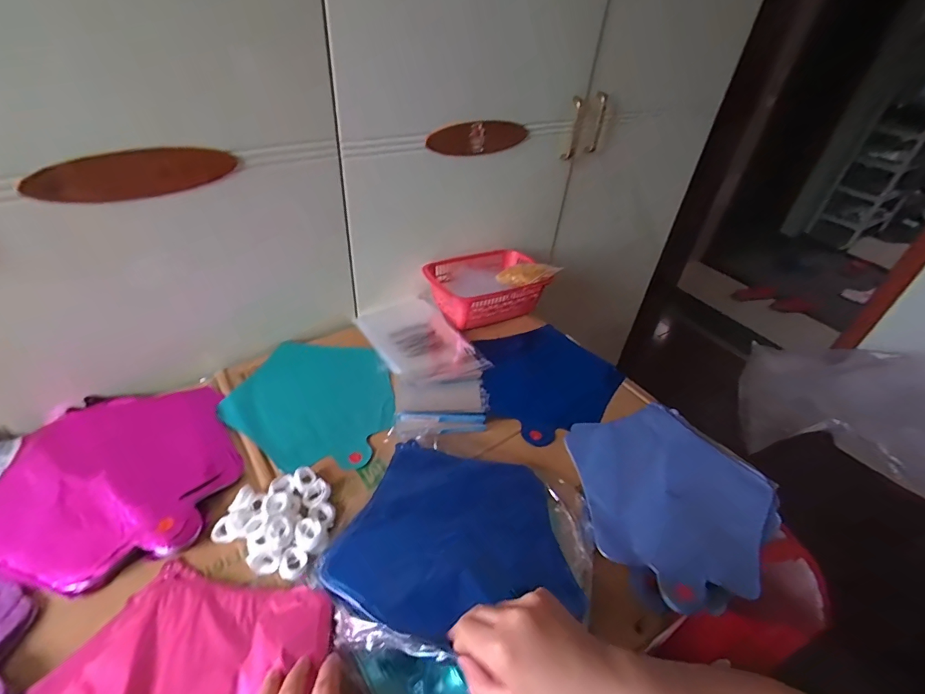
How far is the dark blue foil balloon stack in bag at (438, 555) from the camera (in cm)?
43.8
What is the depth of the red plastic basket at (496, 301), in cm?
77.6
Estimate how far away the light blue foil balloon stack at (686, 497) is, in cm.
52.0
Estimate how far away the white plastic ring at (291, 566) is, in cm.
41.7
